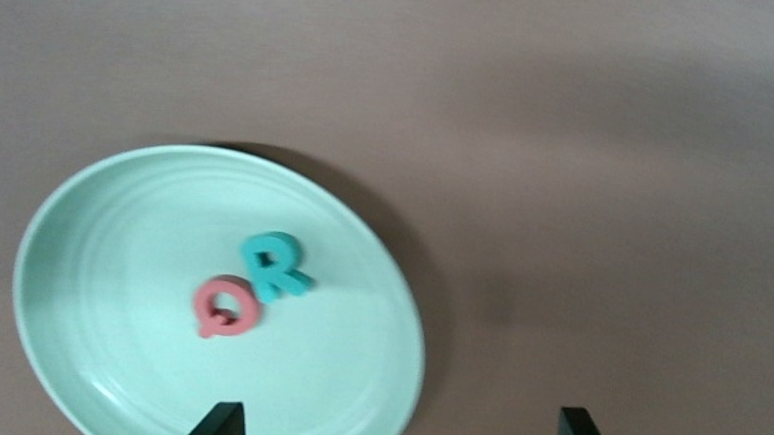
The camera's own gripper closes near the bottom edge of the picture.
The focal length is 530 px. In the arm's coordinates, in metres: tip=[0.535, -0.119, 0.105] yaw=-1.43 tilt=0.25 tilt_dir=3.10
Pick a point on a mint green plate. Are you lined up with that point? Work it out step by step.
Mint green plate: at (76, 351)
Going straight down, the gripper lands at: (425, 282)
Error right in the image ≈ -0.184 m
Error up in the image ≈ -0.035 m
Image right, in the arm's axes = (cos(yaw), sin(yaw)) = (cos(-1.43), sin(-1.43)) = (0.140, -0.990)
Image up, in the arm's axes = (-sin(yaw), cos(yaw)) = (0.990, 0.140)
Move = error right × image right + error up × image up = -0.184 × (0.140, -0.990) + (-0.035) × (0.990, 0.140) = (-0.060, 0.177) m
Goal = tip + move = (0.535, -0.119) + (-0.060, 0.177) = (0.475, 0.058) m
Distance to move = √((-0.060)² + 0.177²) = 0.187 m
Lined up (within 0.02 m)? 0.187 ≥ 0.02, so no
